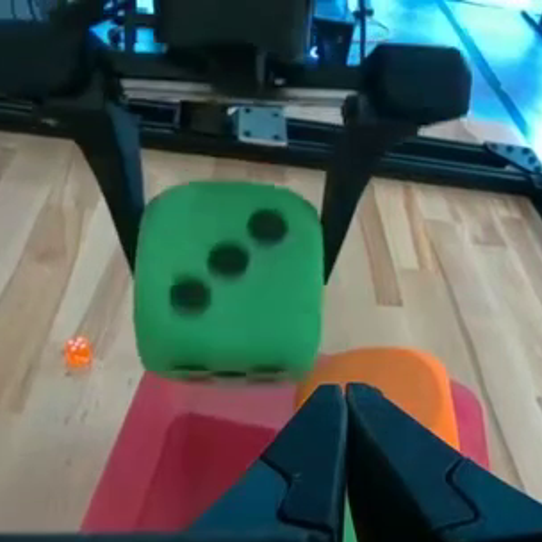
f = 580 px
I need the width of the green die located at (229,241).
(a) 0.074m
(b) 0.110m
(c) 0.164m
a
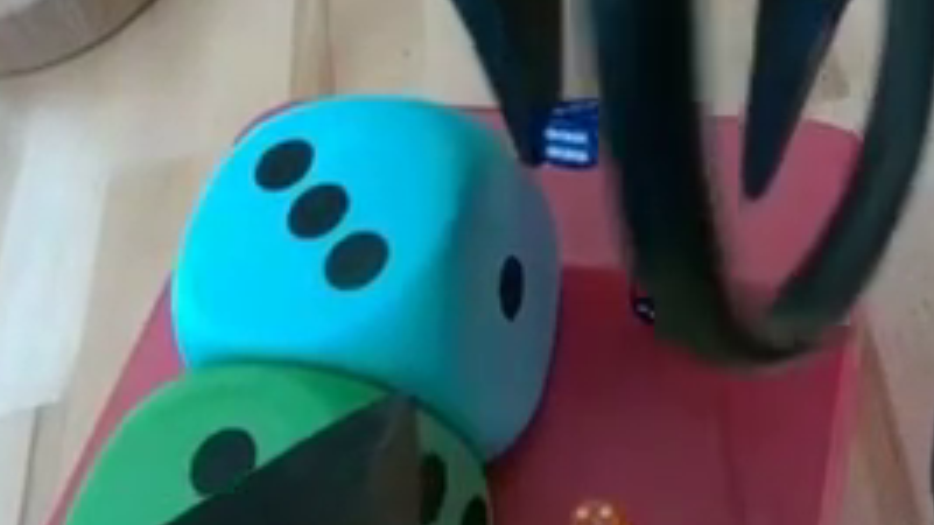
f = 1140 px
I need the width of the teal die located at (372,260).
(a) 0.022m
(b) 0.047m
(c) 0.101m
c
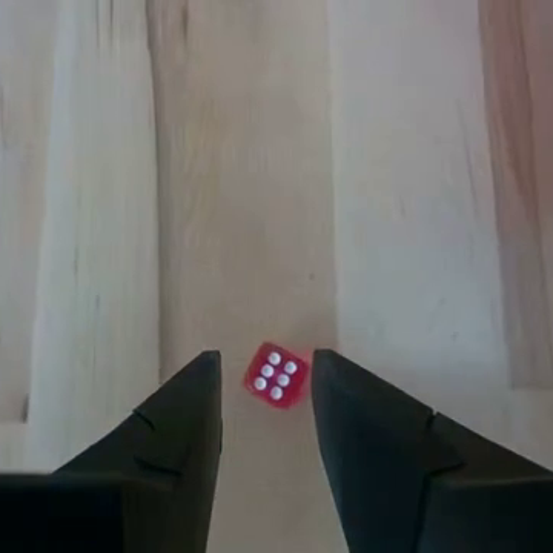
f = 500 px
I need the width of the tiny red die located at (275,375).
0.015m
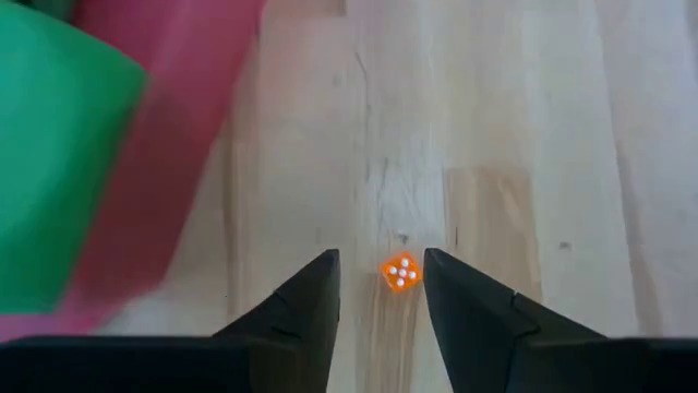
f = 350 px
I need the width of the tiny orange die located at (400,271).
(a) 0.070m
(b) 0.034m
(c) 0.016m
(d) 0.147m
c
